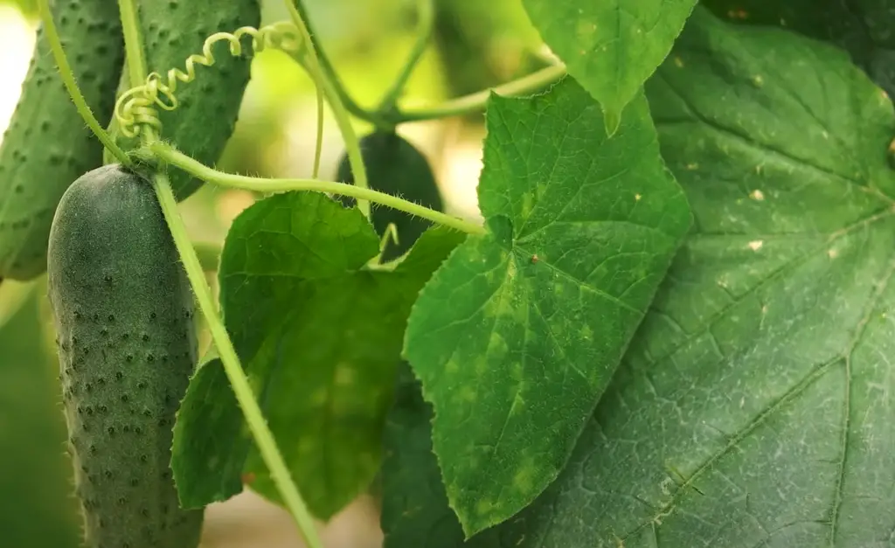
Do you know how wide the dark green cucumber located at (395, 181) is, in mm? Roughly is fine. 33
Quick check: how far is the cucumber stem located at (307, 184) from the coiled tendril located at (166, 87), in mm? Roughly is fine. 50
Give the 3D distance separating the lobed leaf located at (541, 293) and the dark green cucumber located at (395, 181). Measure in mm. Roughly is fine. 119
